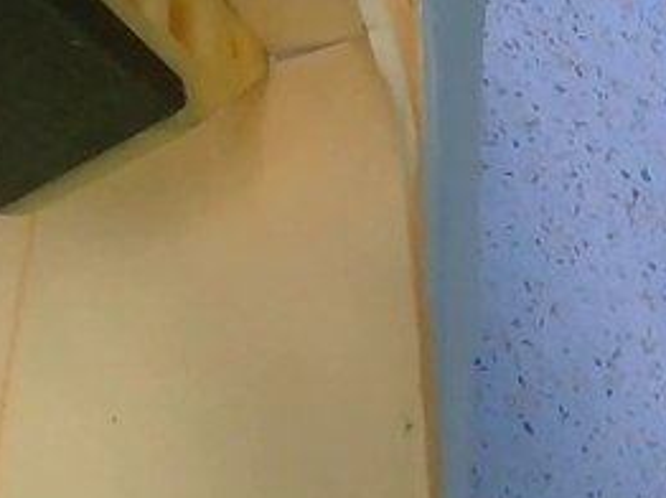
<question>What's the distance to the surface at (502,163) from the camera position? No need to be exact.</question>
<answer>roughly 0.27 meters</answer>
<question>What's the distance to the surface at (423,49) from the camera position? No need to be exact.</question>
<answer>roughly 0.08 meters</answer>
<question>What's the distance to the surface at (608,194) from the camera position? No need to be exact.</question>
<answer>roughly 0.29 meters</answer>
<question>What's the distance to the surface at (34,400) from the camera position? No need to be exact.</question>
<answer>roughly 0.14 meters</answer>
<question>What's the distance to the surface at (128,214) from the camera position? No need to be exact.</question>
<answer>roughly 0.14 meters</answer>
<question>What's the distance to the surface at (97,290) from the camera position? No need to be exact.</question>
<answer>roughly 0.14 meters</answer>
